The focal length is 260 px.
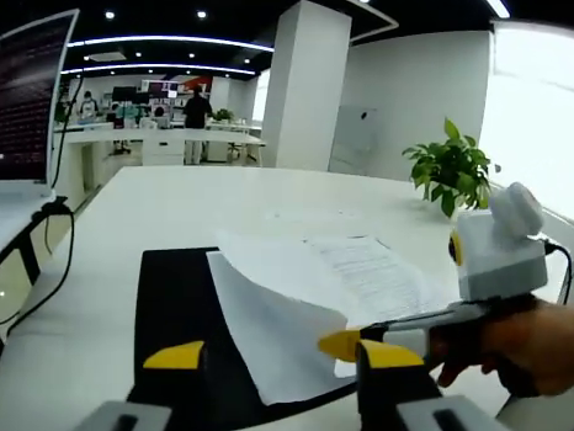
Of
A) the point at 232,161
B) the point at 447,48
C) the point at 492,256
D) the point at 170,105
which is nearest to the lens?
the point at 492,256

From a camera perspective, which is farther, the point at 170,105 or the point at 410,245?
the point at 170,105

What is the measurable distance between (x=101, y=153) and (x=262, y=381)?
3.652 meters

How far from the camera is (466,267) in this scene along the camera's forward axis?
0.434 feet

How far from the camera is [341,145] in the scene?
378.0 cm

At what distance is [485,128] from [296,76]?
2.119 metres

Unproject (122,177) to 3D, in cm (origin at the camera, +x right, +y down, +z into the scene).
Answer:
(-58.1, -13.9, 78.1)

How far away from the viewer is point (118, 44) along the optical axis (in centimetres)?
392.9

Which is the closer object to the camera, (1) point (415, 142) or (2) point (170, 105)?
(1) point (415, 142)

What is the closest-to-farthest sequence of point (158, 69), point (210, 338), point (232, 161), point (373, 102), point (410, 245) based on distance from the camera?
point (210, 338)
point (410, 245)
point (373, 102)
point (232, 161)
point (158, 69)

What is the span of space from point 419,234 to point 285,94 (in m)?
2.522

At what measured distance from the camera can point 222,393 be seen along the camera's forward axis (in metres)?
0.193

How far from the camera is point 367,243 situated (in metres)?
0.542

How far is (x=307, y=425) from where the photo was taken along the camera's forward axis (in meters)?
0.173

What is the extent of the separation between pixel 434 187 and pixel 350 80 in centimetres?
359.7

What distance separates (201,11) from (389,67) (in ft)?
9.711

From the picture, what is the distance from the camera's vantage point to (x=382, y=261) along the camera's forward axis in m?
0.461

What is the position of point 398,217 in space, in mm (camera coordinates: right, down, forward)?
(363, 4, 792)

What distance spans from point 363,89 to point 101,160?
3883mm

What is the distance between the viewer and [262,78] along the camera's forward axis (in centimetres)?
596.1

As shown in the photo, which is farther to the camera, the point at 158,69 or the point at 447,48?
the point at 158,69

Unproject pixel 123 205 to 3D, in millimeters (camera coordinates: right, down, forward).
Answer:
(-413, -31, 565)

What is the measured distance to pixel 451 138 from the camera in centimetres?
85.5
